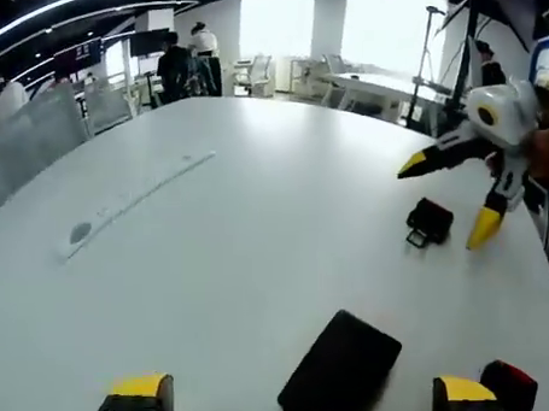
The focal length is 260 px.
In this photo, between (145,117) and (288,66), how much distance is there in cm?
395.6

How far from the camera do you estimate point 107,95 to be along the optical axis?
216.7 cm

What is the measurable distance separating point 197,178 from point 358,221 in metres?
0.229

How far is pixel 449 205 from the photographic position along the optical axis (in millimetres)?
308

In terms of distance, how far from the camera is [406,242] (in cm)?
24.4

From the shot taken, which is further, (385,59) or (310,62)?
(310,62)

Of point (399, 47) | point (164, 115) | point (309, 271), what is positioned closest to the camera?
point (309, 271)

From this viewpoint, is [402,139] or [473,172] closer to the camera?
[473,172]

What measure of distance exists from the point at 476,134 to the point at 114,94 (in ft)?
10.069

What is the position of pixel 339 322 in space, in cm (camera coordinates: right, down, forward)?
(4.0, 7.2, 14.3)

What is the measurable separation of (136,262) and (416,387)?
27.2 cm

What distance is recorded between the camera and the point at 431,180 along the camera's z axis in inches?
14.48

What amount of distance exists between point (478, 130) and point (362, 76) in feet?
7.079

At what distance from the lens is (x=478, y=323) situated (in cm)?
15.6

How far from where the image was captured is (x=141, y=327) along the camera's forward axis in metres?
0.170

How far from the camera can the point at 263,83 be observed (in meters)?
3.721

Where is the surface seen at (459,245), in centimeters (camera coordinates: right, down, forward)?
(21.5, 3.7, 24.1)

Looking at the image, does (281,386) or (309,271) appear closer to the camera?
(281,386)

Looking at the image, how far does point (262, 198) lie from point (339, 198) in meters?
0.095

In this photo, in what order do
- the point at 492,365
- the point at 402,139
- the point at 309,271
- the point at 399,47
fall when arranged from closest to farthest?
the point at 492,365 → the point at 309,271 → the point at 402,139 → the point at 399,47

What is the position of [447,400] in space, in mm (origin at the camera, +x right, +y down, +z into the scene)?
(63, 69, 57)

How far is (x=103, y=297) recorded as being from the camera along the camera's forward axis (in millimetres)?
194

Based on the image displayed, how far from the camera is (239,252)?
0.778 ft
